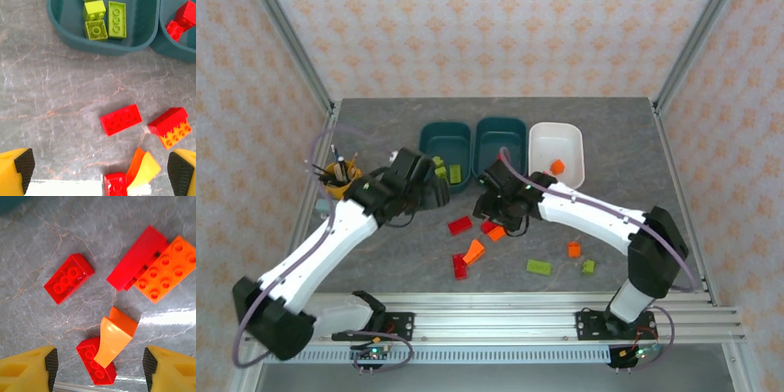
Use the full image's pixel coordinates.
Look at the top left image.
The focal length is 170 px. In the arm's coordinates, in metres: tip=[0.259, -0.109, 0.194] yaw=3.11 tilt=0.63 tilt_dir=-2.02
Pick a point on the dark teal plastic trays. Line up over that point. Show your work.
Dark teal plastic trays: at (101, 47)
Going straight down, the gripper lands at: (70, 129)
Offset right in the image ≈ 0.035 m
Offset up in the image ≈ 0.116 m
Image right, in the arm's axes = (cos(yaw), sin(yaw)) = (cos(3.11), sin(3.11)) = (-1.000, 0.032)
Image up, in the arm's axes = (-sin(yaw), cos(yaw)) = (-0.032, -1.000)
Move = offset right × image right + offset up × image up = 0.035 × (-1.000, 0.032) + 0.116 × (-0.032, -1.000) = (-0.039, -0.115) m
Goal = tip + move = (0.259, -0.109) + (-0.039, -0.115) = (0.220, -0.224) m
Distance to move = √((-0.039)² + (-0.115)²) = 0.121 m
Lined up to begin with (within 0.02 m)? 0.121 ≥ 0.02, so no
